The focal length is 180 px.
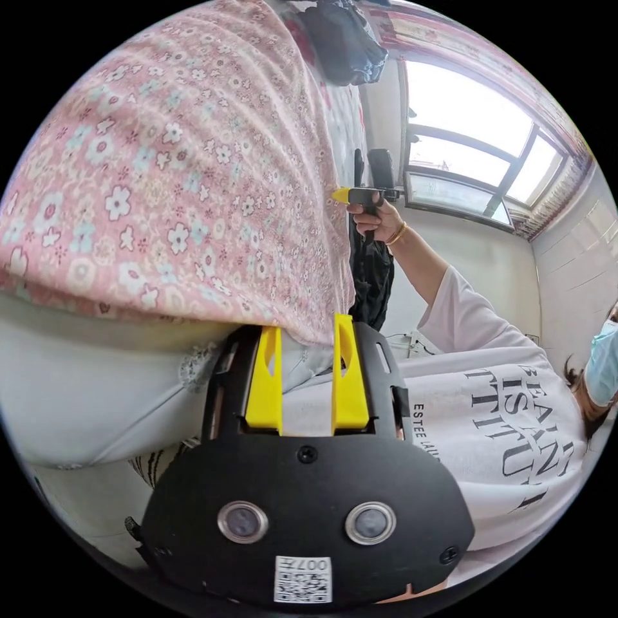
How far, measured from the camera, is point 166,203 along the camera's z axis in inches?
2.13
